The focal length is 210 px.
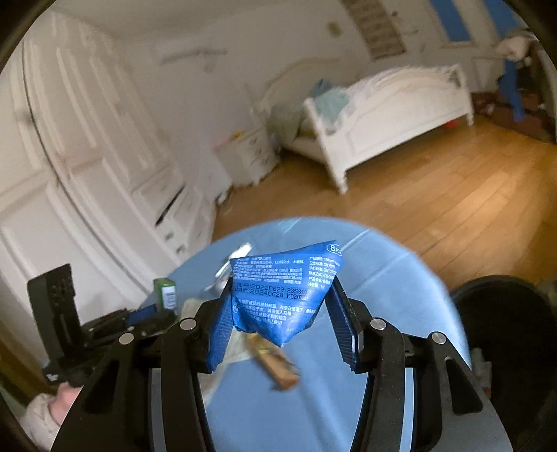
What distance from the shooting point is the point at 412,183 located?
47.36 inches

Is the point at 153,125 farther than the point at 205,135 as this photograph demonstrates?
No

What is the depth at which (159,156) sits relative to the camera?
149.2cm

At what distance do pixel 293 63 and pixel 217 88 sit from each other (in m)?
1.270

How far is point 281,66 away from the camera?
102.30 inches

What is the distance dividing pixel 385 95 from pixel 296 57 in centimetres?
227.4

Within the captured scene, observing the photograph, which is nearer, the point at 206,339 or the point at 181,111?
the point at 206,339

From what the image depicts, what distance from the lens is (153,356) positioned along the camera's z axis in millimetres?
60

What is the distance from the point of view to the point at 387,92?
1179mm

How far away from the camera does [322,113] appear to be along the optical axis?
3.967 ft

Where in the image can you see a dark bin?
(505,330)

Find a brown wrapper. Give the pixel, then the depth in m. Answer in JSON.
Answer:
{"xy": [274, 365], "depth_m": 0.181}

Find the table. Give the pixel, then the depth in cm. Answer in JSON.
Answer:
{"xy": [400, 295], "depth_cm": 18.2}

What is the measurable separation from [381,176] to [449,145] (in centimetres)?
80.1

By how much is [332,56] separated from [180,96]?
246.0 centimetres

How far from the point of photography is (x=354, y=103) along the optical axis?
1152 mm

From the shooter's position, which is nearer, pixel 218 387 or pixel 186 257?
pixel 218 387

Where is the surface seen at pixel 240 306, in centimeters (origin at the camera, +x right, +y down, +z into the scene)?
(-2.0, 3.7, 10.2)

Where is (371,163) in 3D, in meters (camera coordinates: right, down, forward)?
(0.780, -0.580, 1.652)

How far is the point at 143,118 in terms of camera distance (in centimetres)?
140.2

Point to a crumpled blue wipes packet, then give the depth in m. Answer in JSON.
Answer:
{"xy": [283, 292], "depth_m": 0.100}
